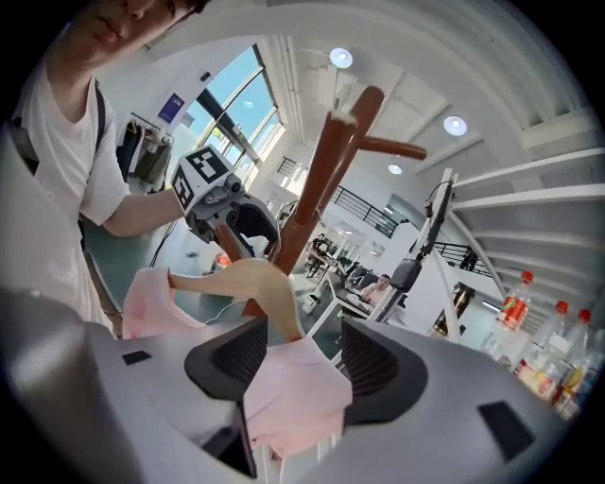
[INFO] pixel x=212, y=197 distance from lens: 7 inches
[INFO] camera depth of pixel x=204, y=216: 7 inches
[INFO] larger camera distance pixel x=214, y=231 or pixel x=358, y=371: pixel x=214, y=231
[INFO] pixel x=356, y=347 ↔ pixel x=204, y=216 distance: 9 inches
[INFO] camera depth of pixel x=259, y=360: 3 inches
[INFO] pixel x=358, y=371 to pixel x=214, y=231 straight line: 9 inches
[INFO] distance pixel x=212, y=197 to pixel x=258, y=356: 8 inches
